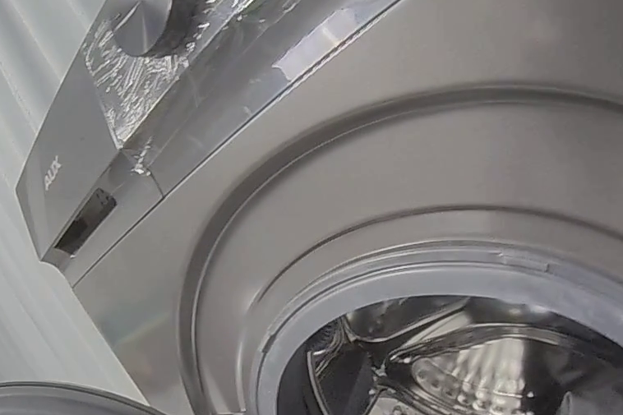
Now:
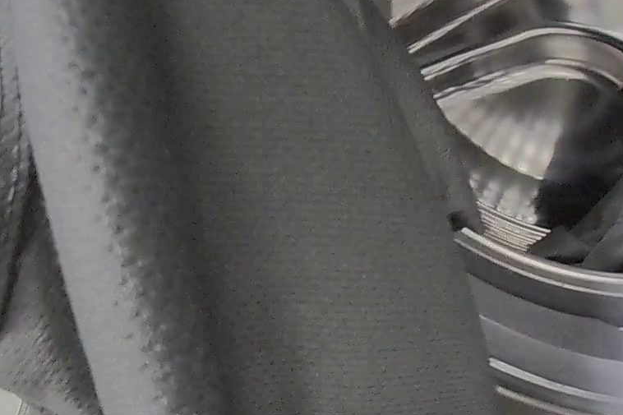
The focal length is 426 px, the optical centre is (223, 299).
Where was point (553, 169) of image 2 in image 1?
[520, 388]
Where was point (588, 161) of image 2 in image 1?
[544, 380]
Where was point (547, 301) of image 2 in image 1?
out of view
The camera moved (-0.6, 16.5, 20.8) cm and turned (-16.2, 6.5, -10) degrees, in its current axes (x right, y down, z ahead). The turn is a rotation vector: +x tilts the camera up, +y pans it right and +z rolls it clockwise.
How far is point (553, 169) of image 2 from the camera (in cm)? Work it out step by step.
In image 1: (520, 388)
Lens distortion: too large to triangulate
Estimated depth ~ 35.4 cm
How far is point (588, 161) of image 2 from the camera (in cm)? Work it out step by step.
In image 1: (544, 380)
Lens distortion: too large to triangulate
Estimated depth ~ 32.5 cm
